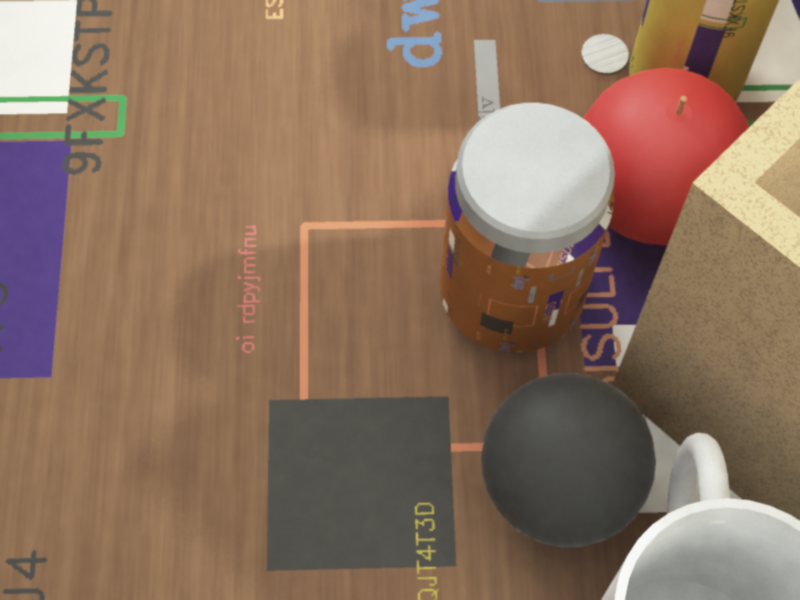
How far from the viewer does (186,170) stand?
631 mm

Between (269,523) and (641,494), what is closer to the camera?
(641,494)

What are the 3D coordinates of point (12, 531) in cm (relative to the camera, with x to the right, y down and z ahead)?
(-15.5, 9.2, 55.9)

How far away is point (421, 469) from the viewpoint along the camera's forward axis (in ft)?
1.88

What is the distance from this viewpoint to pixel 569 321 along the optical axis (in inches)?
22.87

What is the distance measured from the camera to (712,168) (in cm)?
43.7

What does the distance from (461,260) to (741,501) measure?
14.3cm

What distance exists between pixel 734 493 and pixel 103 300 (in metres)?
0.28

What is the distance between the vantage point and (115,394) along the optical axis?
585 mm

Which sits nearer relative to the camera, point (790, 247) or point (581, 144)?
point (790, 247)

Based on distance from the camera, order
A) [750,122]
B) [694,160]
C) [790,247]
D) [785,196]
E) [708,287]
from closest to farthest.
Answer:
[790,247], [708,287], [785,196], [694,160], [750,122]

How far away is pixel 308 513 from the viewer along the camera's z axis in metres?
0.56

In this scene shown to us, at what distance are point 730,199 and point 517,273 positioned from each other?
0.11 metres

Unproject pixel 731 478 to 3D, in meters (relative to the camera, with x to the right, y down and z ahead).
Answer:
(0.133, 0.072, 0.562)

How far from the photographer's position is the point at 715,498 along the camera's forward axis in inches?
18.80

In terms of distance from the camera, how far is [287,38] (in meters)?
0.66

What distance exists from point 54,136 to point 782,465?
349 mm
